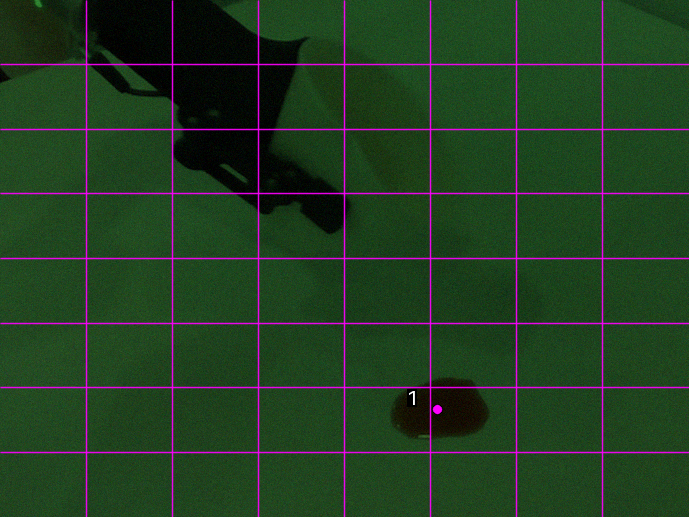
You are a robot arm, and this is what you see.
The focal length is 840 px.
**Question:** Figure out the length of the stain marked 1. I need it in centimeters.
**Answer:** 4.3

